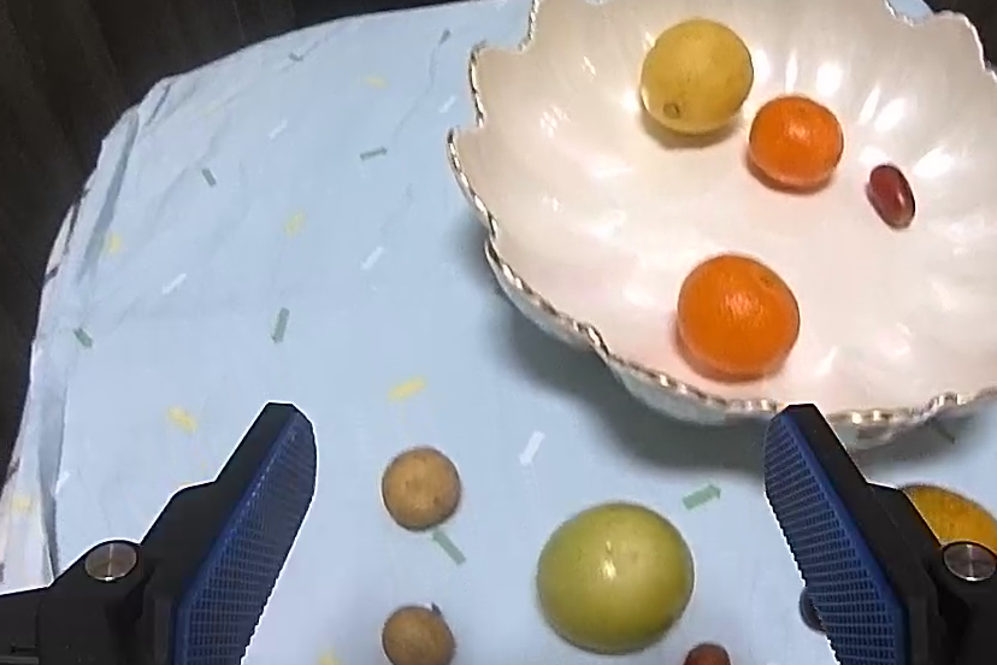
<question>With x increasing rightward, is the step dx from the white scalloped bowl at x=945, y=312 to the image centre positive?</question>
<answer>no</answer>
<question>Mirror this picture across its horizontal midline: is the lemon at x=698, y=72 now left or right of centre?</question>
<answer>right</answer>
